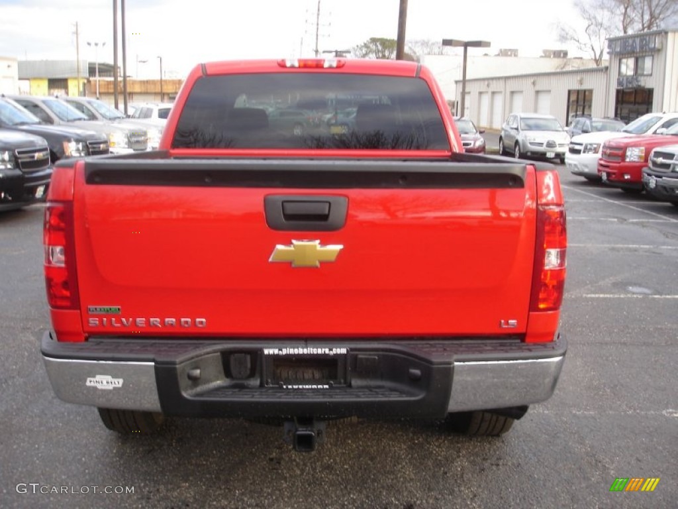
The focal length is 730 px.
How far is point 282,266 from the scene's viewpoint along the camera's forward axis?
2.94m

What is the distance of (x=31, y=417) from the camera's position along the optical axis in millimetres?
4297

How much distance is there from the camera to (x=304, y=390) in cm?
303

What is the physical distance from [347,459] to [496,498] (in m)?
0.80

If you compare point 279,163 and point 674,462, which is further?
point 674,462

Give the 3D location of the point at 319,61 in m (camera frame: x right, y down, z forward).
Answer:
(-0.13, -1.24, 4.68)

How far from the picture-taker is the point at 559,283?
310 centimetres

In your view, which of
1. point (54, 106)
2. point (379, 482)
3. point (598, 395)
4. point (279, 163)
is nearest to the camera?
point (279, 163)

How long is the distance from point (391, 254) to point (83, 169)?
129cm

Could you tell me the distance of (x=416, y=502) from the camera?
11.2ft

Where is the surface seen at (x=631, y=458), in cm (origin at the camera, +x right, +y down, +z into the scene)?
(157, 109, 390)

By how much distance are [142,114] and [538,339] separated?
2297cm

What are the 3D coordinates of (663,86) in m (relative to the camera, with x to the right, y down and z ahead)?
(14.42, -7.47, 32.38)

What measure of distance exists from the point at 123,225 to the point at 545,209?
5.63 feet

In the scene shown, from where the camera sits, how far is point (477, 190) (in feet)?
9.69

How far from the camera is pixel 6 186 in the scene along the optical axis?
1055cm

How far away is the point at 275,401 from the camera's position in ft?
9.70

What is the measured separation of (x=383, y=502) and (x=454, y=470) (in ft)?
1.65

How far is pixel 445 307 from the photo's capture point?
120 inches

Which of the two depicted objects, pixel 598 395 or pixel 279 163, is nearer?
pixel 279 163

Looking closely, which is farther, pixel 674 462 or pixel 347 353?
pixel 674 462

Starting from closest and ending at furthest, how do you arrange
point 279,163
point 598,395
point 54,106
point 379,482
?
point 279,163 < point 379,482 < point 598,395 < point 54,106

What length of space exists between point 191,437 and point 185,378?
1.20m
